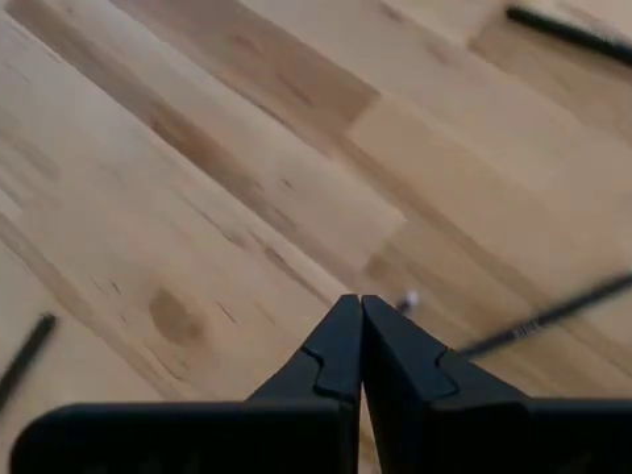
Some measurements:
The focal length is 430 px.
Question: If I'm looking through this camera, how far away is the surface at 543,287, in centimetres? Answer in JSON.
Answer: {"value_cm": 18.4}

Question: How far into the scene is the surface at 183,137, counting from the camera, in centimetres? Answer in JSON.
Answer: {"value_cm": 22.9}

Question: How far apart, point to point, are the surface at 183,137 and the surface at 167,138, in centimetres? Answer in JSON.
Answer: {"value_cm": 0.9}

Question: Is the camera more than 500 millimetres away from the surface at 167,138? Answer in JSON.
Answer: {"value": false}

